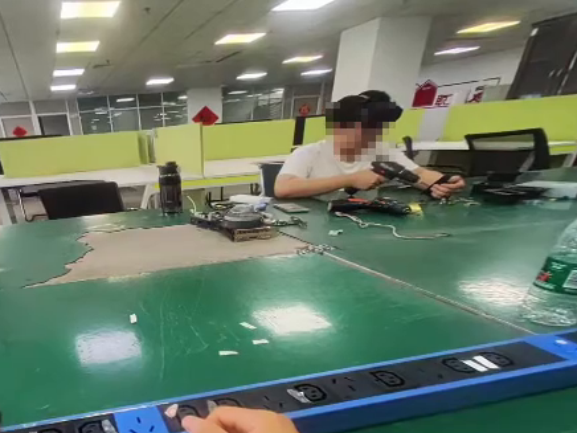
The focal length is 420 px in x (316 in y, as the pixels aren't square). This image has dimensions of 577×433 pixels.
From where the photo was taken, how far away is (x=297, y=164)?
2.04 metres

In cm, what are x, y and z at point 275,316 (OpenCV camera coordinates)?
(-1.2, 20.0, 65.9)

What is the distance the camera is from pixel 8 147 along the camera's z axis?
13.182 feet

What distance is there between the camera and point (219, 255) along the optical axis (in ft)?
3.35

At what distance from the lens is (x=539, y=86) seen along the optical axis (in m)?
6.28

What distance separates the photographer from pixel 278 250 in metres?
1.09

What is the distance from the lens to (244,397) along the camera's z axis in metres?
0.38

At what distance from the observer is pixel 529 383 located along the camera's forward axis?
485 millimetres

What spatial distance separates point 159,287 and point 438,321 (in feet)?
1.50

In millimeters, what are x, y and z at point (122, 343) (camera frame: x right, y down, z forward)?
(-221, 228, 530)

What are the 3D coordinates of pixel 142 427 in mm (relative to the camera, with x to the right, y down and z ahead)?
(-114, 238, 306)

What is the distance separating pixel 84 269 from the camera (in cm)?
88.7

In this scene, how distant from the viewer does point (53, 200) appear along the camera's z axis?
196.7 centimetres
